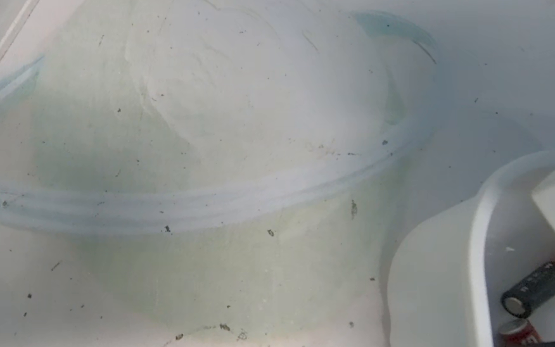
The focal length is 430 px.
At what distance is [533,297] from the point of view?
23.5 centimetres

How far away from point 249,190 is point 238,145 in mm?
22

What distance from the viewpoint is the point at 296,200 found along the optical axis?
0.713 ft

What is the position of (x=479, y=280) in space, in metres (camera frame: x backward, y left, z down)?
(-0.159, -0.064, 0.034)

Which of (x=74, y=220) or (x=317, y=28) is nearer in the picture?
(x=74, y=220)

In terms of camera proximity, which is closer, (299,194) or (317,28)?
(299,194)

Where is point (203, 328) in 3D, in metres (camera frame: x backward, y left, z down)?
(-0.183, 0.034, 0.065)

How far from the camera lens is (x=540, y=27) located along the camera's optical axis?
317mm

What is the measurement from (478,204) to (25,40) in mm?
203

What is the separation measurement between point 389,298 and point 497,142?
11.8 cm

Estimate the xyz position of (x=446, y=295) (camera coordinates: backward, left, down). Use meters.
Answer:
(-0.170, -0.059, 0.042)

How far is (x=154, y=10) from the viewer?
219 mm

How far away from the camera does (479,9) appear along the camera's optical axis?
303 millimetres

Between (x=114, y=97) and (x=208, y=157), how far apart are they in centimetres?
5.3

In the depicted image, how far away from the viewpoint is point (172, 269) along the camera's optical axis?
185 mm

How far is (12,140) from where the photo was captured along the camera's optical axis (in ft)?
0.566

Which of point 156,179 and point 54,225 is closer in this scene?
point 54,225

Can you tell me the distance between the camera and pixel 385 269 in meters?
0.227

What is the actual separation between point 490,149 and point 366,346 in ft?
0.428

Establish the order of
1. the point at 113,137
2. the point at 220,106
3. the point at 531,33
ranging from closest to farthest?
the point at 113,137 < the point at 220,106 < the point at 531,33

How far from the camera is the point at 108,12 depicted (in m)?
0.208

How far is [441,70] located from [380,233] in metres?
0.104

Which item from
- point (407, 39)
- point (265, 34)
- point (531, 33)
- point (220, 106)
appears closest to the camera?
point (220, 106)
